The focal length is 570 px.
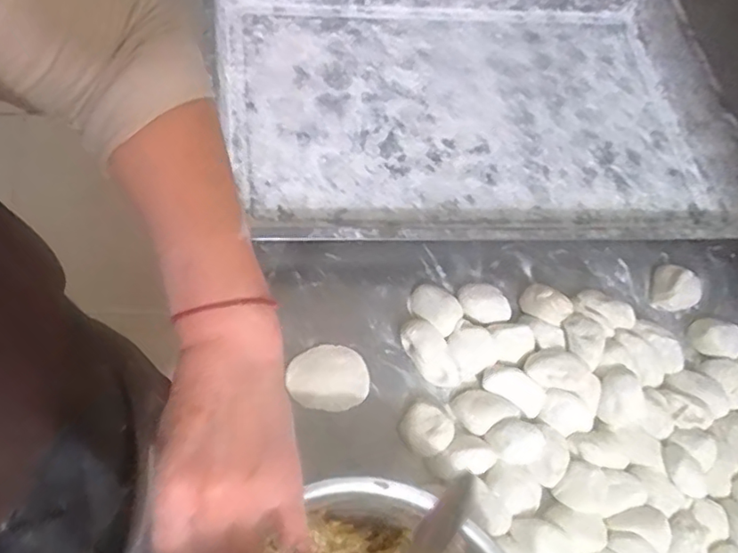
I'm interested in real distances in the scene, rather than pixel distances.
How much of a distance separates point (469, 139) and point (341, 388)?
1.112ft

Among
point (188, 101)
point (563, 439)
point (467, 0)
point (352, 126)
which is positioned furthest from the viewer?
point (467, 0)

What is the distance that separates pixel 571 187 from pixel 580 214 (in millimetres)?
42

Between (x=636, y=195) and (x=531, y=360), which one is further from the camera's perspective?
(x=636, y=195)

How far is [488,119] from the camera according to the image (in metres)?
0.718

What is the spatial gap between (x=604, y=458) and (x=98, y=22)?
51.0 centimetres

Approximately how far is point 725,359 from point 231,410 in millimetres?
530

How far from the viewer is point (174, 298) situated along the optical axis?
12.27 inches

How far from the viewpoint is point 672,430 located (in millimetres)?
553

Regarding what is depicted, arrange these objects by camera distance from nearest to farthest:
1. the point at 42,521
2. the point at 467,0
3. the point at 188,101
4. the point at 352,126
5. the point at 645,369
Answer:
1. the point at 42,521
2. the point at 188,101
3. the point at 645,369
4. the point at 352,126
5. the point at 467,0

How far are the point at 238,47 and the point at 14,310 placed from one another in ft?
1.808

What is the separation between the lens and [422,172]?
0.657 metres

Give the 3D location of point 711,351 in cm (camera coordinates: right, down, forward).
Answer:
(33.2, 7.6, 62.4)

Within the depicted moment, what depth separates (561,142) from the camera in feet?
2.389

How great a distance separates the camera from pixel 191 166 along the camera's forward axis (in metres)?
0.319

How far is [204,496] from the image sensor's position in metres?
0.266

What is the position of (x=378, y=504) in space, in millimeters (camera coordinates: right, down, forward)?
(6, 171, 429)

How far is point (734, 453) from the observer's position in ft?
1.854

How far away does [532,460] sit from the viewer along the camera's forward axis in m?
0.505

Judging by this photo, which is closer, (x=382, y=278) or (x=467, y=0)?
(x=382, y=278)

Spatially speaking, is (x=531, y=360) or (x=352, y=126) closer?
(x=531, y=360)

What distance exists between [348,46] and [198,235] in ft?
1.556

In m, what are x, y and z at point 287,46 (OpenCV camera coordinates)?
(-0.101, -0.275, 0.694)
